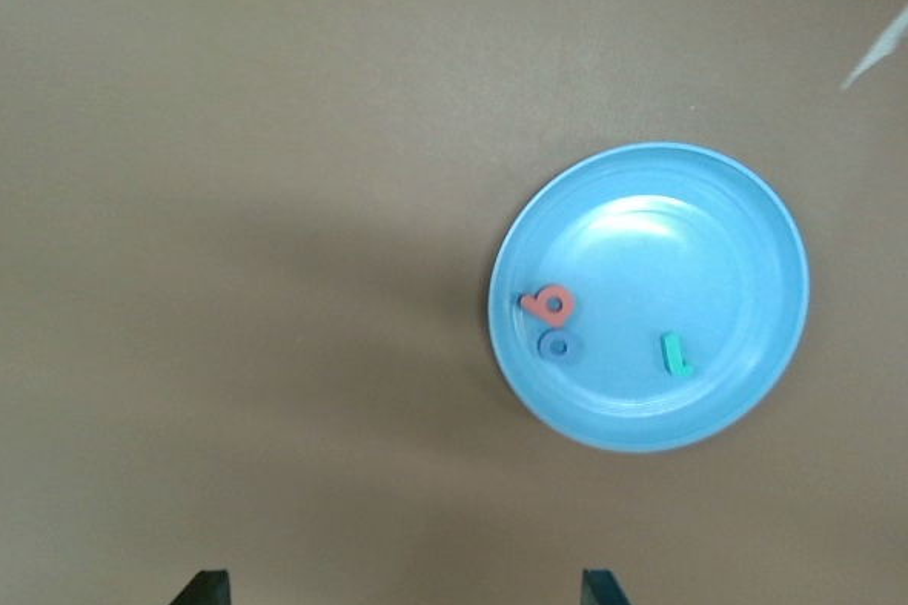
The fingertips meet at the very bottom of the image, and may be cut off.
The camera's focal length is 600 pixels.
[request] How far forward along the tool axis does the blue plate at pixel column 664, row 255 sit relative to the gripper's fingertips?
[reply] About 0.231 m, forward only.
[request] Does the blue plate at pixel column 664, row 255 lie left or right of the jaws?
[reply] I'd say right.
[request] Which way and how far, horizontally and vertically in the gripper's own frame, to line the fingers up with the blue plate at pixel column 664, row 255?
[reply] The gripper should go 0.151 m right and 0.109 m up.
